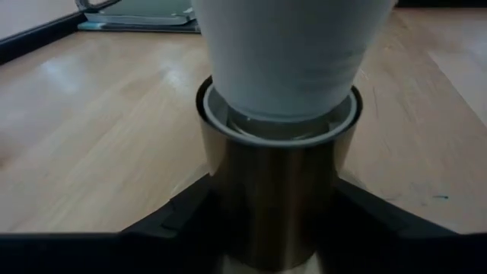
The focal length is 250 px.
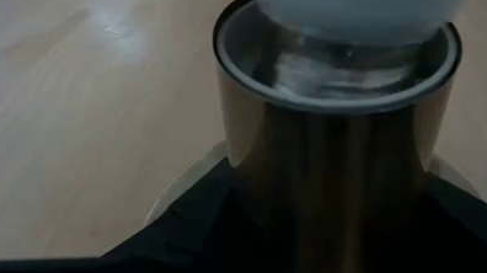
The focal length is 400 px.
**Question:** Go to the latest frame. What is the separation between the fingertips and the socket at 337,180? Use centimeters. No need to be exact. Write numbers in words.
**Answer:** Four centimetres

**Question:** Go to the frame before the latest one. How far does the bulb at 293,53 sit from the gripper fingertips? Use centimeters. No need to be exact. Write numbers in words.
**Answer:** Seven centimetres

